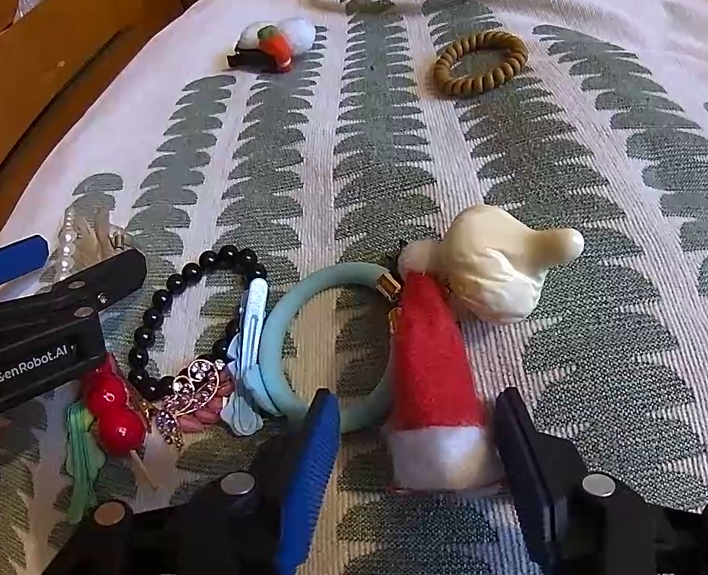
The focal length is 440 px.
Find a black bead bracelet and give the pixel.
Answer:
[171,295]

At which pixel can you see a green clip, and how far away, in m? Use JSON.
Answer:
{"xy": [81, 461], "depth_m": 0.147}

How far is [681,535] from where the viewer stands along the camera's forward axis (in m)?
0.056

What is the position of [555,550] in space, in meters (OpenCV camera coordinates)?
(0.033, 0.045, 0.061)

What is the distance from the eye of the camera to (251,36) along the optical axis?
0.274 metres

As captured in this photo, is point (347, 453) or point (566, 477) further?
point (347, 453)

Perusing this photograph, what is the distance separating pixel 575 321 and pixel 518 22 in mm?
220

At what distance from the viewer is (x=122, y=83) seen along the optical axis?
0.365 metres

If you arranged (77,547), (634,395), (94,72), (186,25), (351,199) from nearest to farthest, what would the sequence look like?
(77,547) < (634,395) < (351,199) < (186,25) < (94,72)

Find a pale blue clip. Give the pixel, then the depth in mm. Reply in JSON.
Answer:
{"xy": [246, 360], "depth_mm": 155}

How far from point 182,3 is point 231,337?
1.710m

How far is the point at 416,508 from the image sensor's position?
0.380 ft

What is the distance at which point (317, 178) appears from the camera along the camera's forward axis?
0.205m

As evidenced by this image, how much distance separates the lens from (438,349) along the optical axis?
0.372 ft

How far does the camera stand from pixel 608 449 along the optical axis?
102 mm

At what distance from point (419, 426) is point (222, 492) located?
0.161 ft

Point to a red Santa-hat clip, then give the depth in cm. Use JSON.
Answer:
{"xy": [434, 396], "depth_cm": 10.6}

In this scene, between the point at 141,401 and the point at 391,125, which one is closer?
the point at 141,401

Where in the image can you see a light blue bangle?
(293,324)

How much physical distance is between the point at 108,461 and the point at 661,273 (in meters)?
0.215

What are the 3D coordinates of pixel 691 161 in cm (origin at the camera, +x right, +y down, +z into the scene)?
(13.5, -5.3, 13.8)

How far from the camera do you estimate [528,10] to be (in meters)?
0.245
